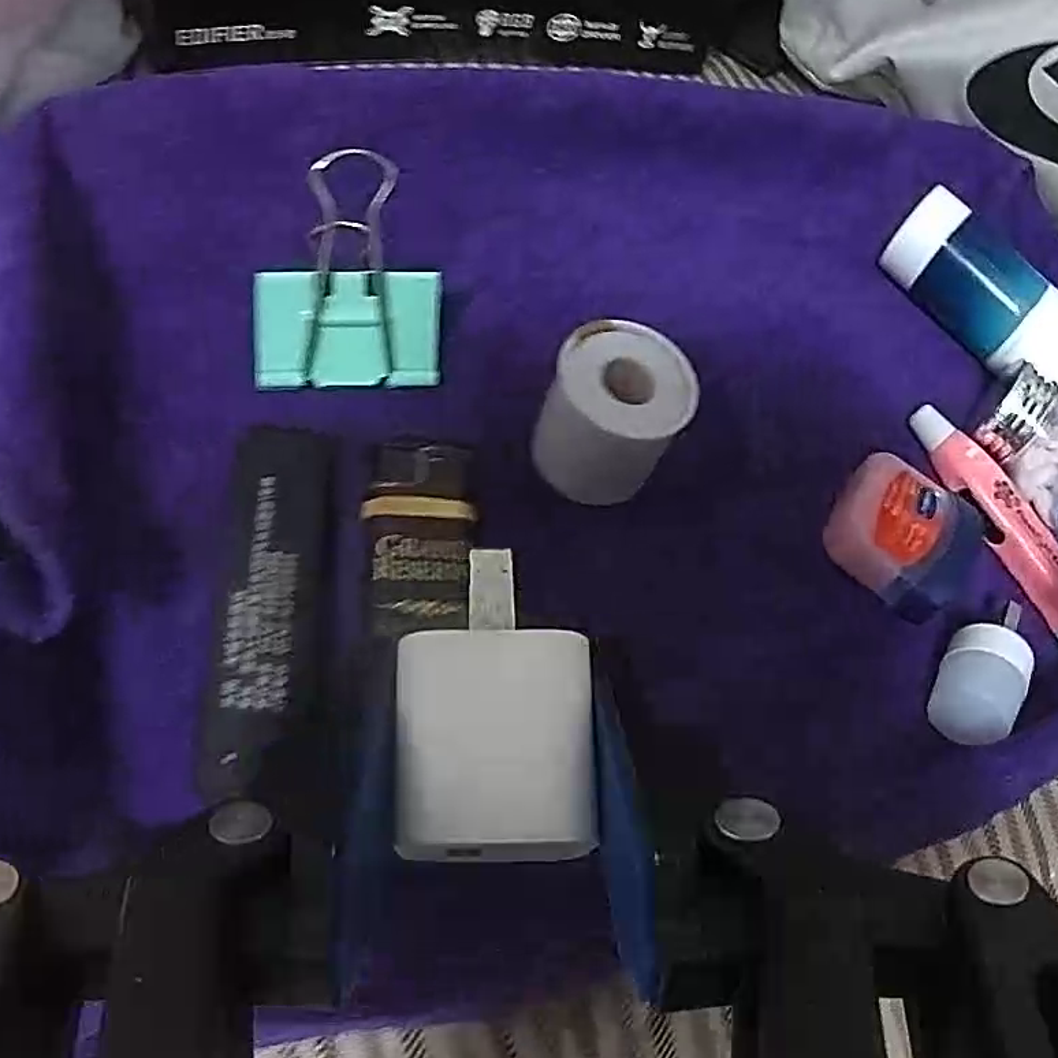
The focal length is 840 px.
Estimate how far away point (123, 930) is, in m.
0.060
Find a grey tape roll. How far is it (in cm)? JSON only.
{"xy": [613, 413], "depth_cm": 16.6}
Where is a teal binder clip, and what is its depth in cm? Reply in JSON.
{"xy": [350, 323], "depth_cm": 18.5}
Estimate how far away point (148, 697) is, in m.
0.146
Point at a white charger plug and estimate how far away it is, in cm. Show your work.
Position in the image: (494, 741)
Opposite edges: (392, 706), (595, 706)
Apparent span = 595 − 392 = 203 px
True span ≈ 2.5 cm
Distance = focal length × true span ÷ apparent span = 840 × 2.5 ÷ 203 = 10.3 cm
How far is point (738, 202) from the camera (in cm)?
24.9
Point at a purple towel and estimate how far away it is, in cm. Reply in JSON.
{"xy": [639, 209], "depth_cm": 24.0}
